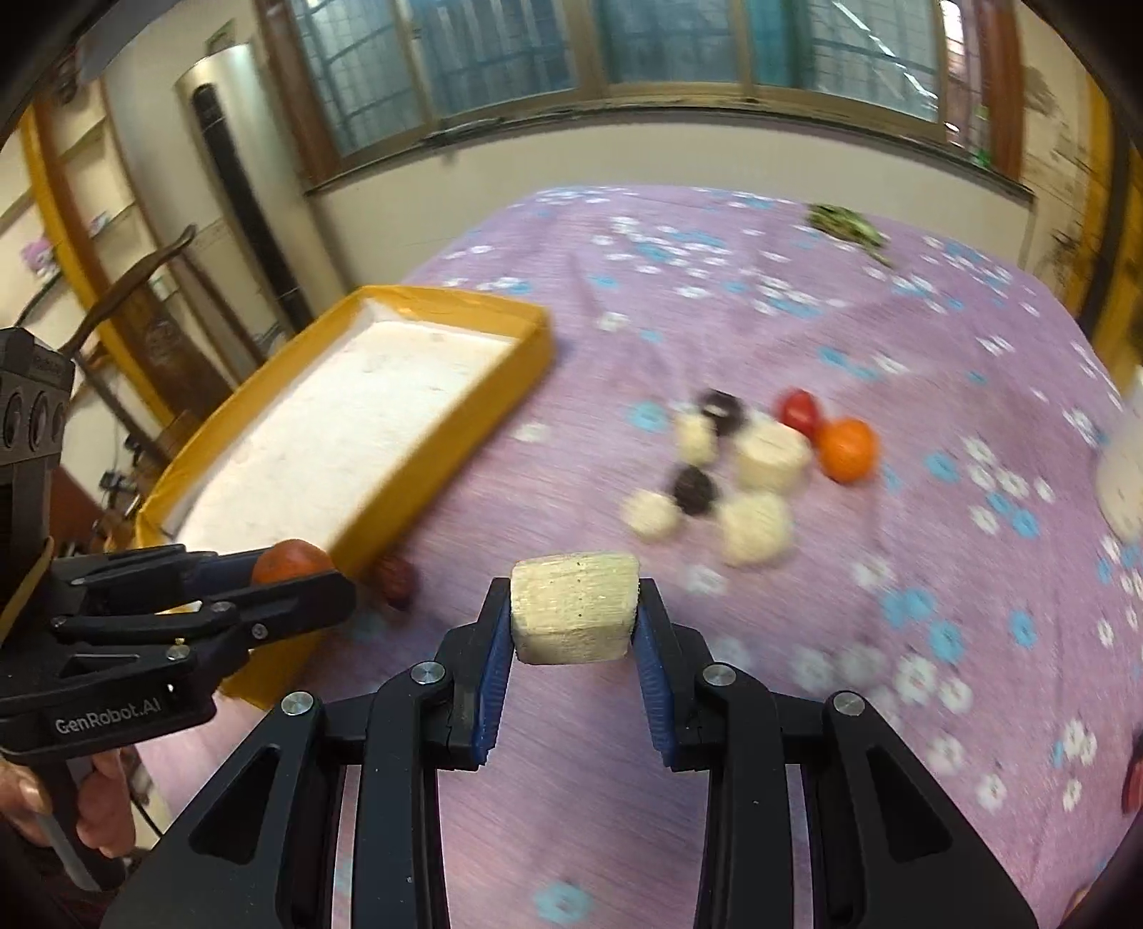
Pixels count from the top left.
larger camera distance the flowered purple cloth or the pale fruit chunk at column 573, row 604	The flowered purple cloth
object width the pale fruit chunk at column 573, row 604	3 centimeters
